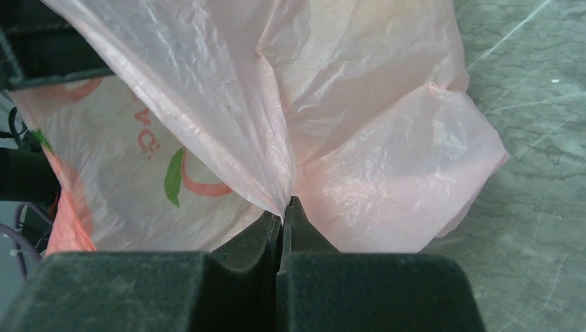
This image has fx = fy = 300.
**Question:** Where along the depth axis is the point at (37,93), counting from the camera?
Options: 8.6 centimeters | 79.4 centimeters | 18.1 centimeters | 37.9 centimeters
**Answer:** 18.1 centimeters

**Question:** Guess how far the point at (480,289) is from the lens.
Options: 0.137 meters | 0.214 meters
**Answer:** 0.214 meters

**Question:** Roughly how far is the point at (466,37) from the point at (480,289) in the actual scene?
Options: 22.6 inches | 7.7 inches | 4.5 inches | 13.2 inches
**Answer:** 7.7 inches

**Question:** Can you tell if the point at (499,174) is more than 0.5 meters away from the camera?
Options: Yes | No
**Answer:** No

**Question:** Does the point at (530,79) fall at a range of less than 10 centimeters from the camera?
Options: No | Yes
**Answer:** No

